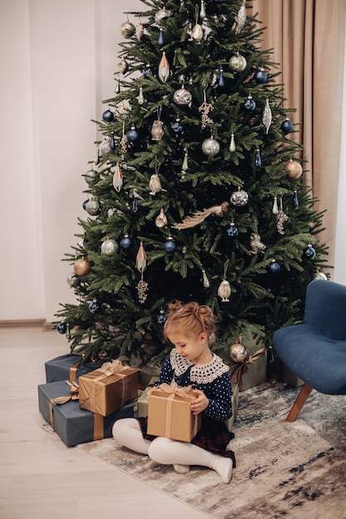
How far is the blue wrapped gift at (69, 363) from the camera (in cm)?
259.2
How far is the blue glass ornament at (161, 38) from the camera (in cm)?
226.0
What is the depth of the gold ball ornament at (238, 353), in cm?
239.6
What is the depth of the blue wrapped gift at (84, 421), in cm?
218.2
